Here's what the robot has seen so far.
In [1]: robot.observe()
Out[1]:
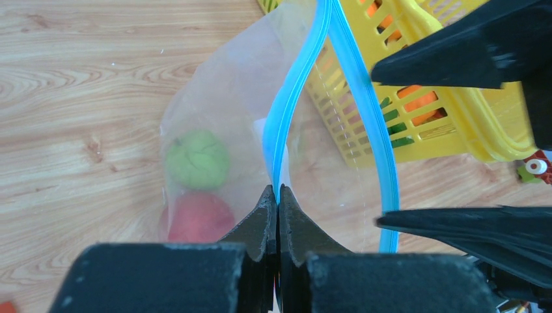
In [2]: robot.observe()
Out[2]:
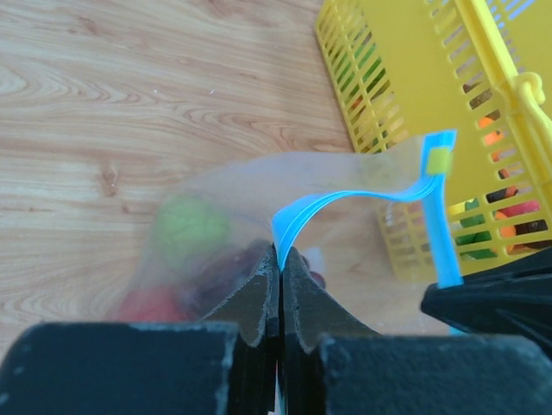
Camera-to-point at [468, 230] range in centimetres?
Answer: 33.1 centimeters
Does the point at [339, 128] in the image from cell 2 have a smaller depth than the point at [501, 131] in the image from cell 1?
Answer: no
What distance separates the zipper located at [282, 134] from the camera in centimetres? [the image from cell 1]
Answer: 13.3 centimeters
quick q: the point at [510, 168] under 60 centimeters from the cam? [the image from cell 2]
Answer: yes
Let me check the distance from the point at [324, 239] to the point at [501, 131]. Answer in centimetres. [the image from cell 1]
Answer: 18.7 centimeters
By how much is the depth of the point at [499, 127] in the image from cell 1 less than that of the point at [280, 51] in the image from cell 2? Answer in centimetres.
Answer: 30.4 centimeters
